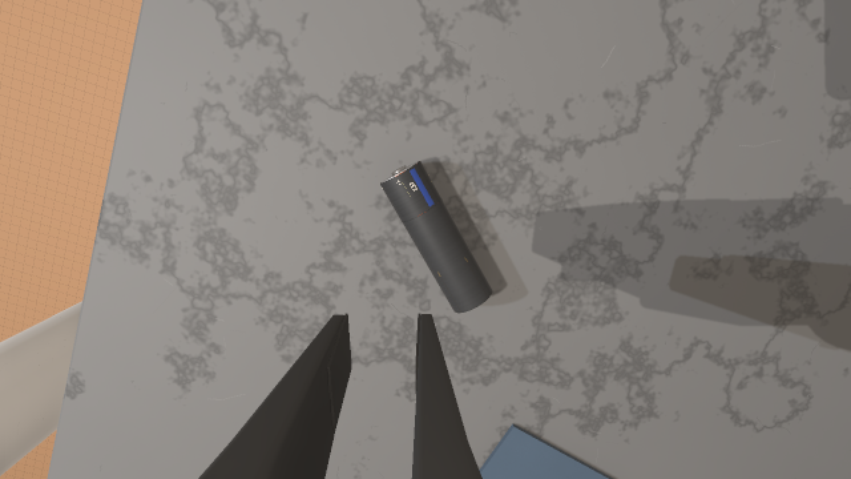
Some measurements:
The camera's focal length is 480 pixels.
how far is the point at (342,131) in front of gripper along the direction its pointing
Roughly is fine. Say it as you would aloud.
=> twelve centimetres
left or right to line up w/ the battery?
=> right
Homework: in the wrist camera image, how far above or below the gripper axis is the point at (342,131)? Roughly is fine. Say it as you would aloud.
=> up: four centimetres
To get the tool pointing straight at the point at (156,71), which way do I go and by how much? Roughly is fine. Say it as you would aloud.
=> left: eleven centimetres, up: six centimetres
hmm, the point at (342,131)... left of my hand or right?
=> left
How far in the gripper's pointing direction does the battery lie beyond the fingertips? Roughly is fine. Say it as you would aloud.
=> nine centimetres
